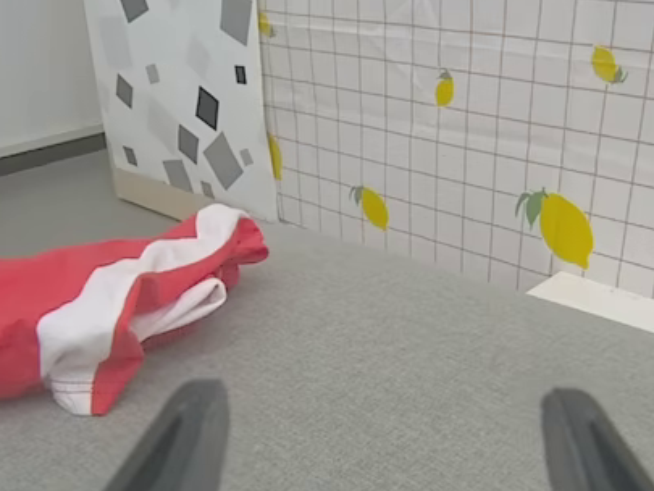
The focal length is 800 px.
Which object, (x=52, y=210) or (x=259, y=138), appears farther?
(x=52, y=210)

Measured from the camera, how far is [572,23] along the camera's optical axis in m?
0.962

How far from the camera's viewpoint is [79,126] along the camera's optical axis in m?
2.189

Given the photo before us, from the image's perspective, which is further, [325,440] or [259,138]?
[259,138]

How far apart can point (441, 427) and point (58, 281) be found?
21.7 cm

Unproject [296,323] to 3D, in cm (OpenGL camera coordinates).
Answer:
(-1.8, -4.9, -49.4)

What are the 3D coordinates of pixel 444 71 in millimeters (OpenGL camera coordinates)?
(162, 233, -1113)

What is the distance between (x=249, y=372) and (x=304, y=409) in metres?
0.049

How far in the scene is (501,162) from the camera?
42.90 inches

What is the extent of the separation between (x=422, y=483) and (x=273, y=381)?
116 millimetres

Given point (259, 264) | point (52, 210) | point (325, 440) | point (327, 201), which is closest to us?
point (325, 440)

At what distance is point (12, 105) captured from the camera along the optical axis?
6.747ft

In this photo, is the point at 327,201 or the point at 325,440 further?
the point at 327,201

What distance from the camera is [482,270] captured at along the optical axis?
1.159 m

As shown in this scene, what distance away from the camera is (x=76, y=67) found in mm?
2132

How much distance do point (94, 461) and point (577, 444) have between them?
325 mm

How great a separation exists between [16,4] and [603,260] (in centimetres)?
157.0

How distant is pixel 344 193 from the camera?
1.323 m

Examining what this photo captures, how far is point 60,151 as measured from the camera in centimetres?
215.9

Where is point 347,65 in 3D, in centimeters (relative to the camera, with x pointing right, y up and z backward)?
(3.4, 26.6, -123.1)

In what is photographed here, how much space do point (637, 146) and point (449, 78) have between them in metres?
0.277

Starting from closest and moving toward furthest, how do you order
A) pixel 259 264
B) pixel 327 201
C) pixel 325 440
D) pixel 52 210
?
pixel 325 440 < pixel 259 264 < pixel 327 201 < pixel 52 210

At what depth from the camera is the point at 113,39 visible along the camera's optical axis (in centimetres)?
163.8
